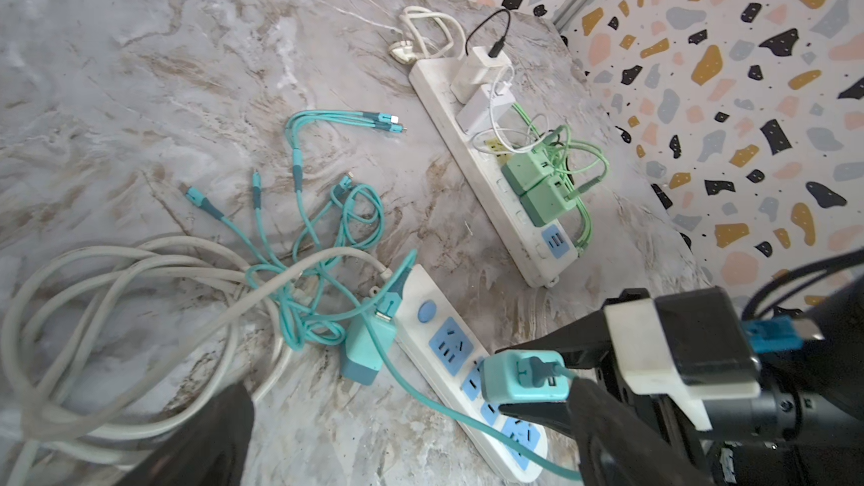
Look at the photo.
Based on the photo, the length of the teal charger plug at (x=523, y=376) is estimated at 55 mm.
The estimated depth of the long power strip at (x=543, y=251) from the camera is 386 mm.
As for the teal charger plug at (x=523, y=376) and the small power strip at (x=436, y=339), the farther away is the small power strip.
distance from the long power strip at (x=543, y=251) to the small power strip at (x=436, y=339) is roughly 175 mm
